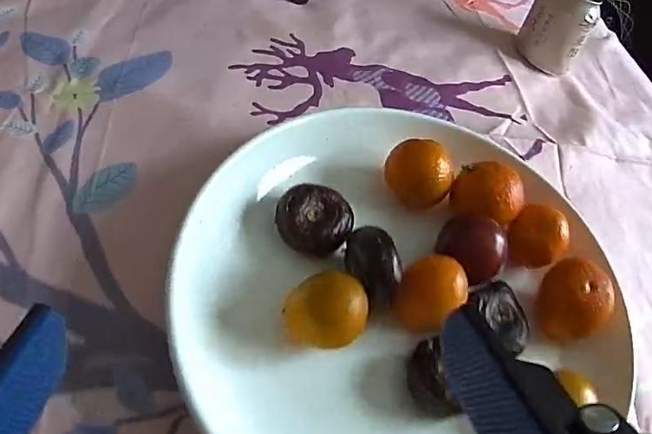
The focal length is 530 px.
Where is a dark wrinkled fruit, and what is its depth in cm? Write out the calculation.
Pixel: (311, 213)
Edges: (305, 253), (323, 186)
Size in the image = sqrt((323 - 305)^2 + (253 - 186)^2) = 69 px
True size: about 3.6 cm
Depth = focal length * true size / size in the image = 530 * 3.6 / 69 = 27.7 cm
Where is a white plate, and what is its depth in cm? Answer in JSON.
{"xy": [321, 432], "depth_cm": 21.3}
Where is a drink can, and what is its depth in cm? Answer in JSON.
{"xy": [562, 18], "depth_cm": 41.3}
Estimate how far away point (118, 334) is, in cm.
23.6
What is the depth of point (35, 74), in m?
0.346
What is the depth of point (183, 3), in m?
0.427
